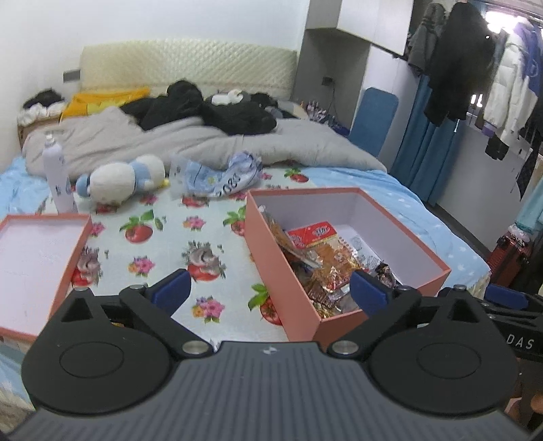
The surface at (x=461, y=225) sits 1.931 m from the camera.
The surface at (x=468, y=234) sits 1.838 m from the camera.
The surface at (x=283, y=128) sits 1.157 m from the camera.
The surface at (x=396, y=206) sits 0.850 m from the camera.
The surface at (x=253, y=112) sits 1.100 m from the camera.
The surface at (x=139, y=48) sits 1.445 m from the camera.
